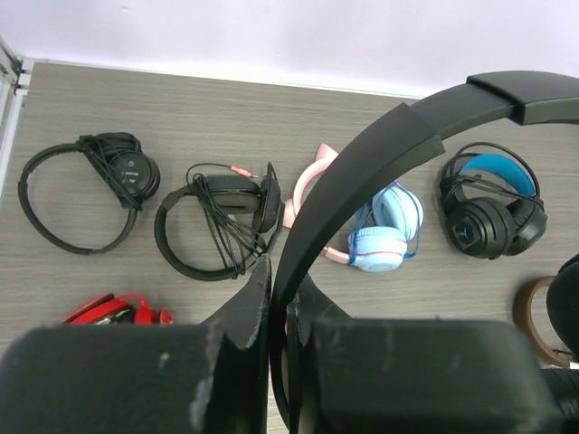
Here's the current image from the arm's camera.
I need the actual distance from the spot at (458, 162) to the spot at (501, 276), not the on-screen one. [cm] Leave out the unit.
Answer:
21.8
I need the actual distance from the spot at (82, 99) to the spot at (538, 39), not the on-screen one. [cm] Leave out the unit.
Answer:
75.9
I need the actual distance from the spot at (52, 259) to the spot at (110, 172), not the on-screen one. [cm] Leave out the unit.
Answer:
14.7
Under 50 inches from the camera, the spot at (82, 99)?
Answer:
Yes
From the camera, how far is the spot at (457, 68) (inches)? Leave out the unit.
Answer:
25.4
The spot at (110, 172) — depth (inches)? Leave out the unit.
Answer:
18.8
